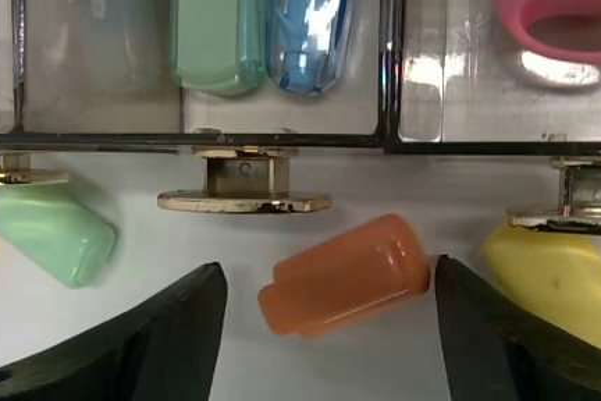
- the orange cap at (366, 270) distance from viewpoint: 145 mm
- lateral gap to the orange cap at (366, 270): 10 mm to the right
